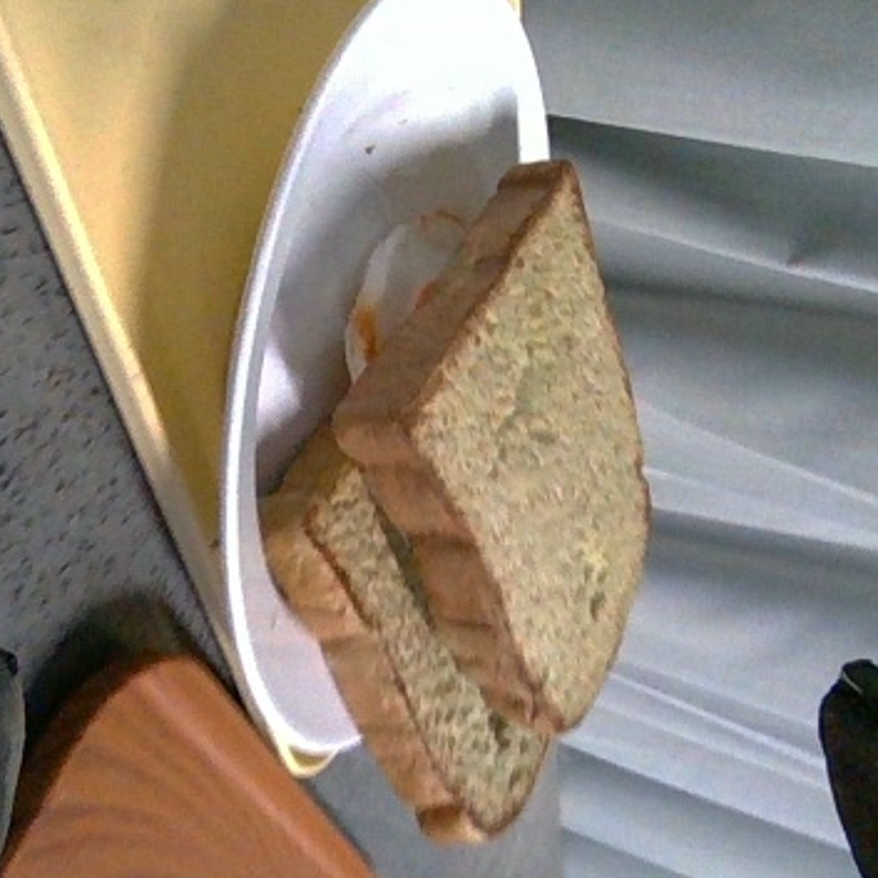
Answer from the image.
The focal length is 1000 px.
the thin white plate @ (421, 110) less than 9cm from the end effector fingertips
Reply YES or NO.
NO
